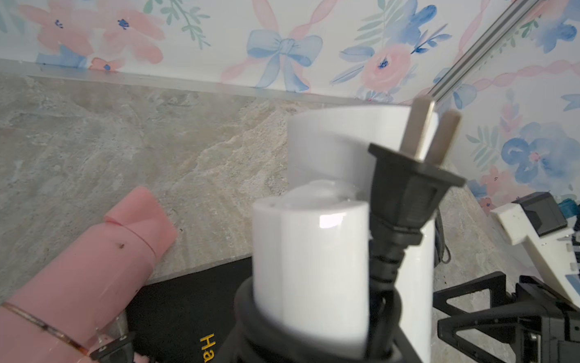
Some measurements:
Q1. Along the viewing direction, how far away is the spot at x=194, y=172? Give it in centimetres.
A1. Roughly 37.6 centimetres.

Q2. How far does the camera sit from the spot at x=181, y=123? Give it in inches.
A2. Approximately 16.0 inches.

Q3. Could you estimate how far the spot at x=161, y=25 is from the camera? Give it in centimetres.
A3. Around 39.6 centimetres.

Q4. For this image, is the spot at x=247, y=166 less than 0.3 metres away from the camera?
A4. No

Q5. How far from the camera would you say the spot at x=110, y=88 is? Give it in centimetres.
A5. About 38.9 centimetres from the camera.

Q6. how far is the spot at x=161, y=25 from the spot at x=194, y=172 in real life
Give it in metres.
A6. I'd say 0.199 metres.

